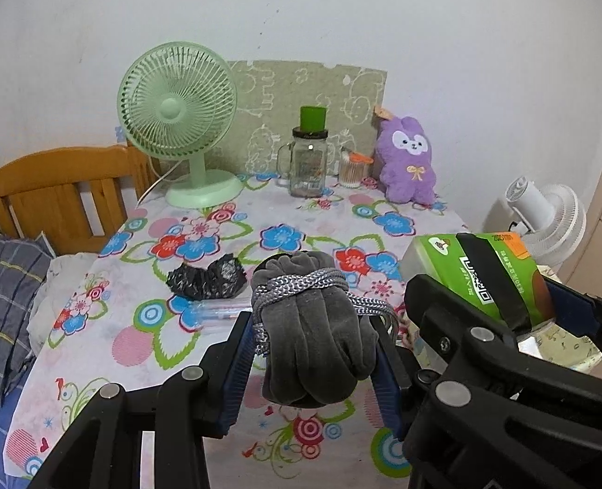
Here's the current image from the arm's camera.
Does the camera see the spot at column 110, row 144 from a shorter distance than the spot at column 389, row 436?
No.
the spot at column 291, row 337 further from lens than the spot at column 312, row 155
No.
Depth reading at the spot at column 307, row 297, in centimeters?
The depth is 10.0 centimeters.
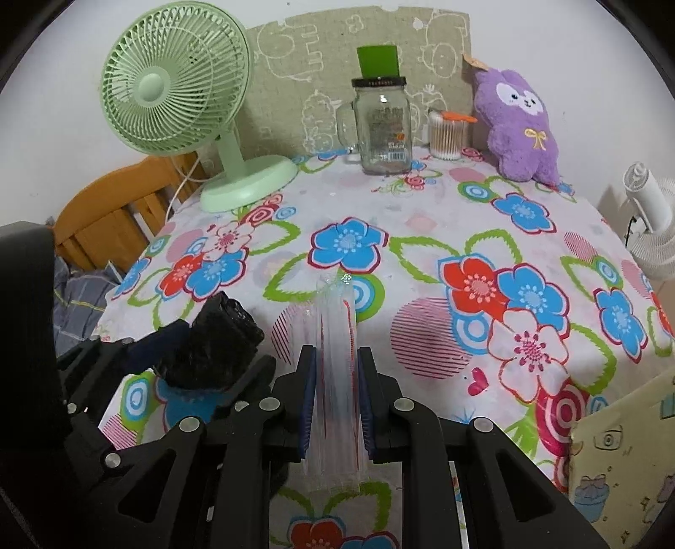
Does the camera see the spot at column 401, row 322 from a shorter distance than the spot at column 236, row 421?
No.
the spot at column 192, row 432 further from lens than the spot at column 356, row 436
No.
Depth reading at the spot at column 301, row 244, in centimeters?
The depth is 25.4 centimeters.
